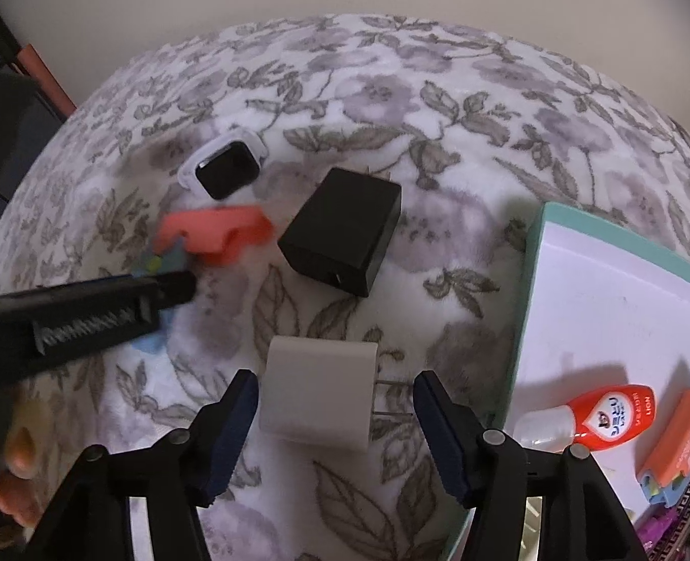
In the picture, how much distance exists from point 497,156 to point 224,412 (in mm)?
194

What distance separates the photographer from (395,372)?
5.16 inches

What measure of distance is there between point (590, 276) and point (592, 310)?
0.019 meters

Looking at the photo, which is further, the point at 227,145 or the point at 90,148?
the point at 90,148

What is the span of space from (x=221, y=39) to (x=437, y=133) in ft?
1.304

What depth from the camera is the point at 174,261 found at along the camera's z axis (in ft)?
0.508

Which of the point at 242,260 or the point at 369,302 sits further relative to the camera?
the point at 242,260

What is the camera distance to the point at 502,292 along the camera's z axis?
0.136 m

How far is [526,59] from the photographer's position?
211mm

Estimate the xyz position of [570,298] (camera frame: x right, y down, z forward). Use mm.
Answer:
(112, 7, 125)

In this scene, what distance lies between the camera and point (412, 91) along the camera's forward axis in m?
0.203

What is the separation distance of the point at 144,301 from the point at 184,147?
0.635 ft

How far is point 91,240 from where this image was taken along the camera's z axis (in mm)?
207

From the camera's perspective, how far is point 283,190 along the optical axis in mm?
182

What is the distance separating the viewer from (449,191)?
0.160m

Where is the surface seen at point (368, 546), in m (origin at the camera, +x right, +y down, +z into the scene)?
(0.012, 0.116, 0.100)

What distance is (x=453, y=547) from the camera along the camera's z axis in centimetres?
7.6

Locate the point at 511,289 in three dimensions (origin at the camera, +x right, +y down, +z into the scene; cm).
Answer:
(8.0, 0.4, 13.6)

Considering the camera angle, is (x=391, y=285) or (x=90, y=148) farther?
(x=90, y=148)

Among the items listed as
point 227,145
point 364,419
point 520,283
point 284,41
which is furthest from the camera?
point 284,41

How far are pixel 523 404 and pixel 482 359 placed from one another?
29mm

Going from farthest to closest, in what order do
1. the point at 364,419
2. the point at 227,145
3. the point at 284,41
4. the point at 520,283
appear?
the point at 284,41 > the point at 227,145 > the point at 520,283 > the point at 364,419

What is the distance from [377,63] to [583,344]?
263mm
